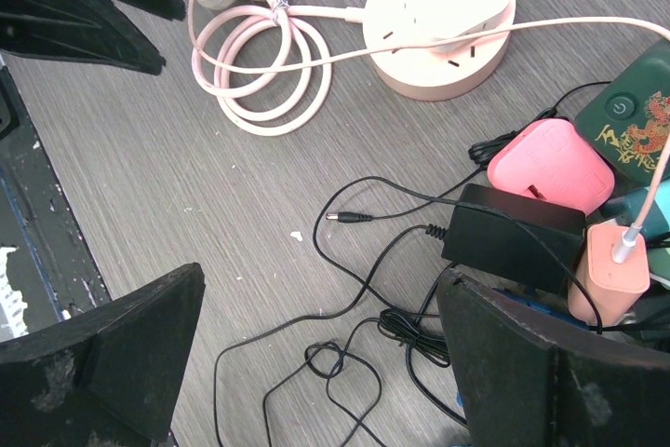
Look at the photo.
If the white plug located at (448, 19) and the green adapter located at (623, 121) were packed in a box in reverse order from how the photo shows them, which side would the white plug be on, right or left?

Right

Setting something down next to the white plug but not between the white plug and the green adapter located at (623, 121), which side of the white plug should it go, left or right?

Left

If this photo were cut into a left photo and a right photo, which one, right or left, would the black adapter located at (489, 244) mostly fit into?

Right

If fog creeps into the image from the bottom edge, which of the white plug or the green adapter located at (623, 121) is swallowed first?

The green adapter

